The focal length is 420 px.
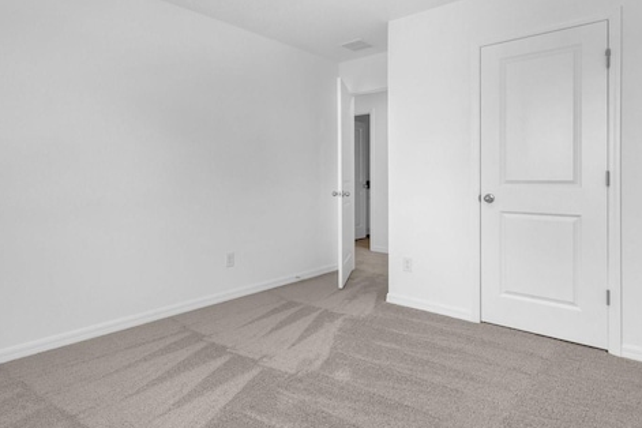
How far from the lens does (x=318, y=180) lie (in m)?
4.84

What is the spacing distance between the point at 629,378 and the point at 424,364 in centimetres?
111

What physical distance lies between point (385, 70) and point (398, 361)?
10.9 feet

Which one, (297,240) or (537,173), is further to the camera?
(297,240)

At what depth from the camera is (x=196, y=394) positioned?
2.19 m

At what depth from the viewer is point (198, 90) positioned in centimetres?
356

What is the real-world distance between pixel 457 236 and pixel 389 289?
2.95ft

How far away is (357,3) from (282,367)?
278 centimetres

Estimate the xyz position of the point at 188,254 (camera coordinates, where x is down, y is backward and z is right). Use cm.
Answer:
(34, -358, -113)

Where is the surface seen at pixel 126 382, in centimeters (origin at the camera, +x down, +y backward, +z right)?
(92, -234, -107)

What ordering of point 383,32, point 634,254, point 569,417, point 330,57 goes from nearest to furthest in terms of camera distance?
point 569,417 < point 634,254 < point 383,32 < point 330,57

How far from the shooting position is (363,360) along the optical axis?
259 cm

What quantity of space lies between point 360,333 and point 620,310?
65.7 inches

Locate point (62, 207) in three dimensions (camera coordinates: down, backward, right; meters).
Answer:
(-0.05, -2.79, -1.74)

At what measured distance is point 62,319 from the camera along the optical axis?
2831 mm

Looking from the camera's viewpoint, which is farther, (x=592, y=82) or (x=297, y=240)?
(x=297, y=240)

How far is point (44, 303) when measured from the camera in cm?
274

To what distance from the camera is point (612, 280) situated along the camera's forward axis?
105 inches

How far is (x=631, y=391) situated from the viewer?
2.22 meters

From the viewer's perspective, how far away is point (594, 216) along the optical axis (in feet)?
8.92

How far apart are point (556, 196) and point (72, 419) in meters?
3.10

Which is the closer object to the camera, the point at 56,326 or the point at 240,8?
the point at 56,326

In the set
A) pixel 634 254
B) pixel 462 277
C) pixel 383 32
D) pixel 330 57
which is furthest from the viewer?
pixel 330 57
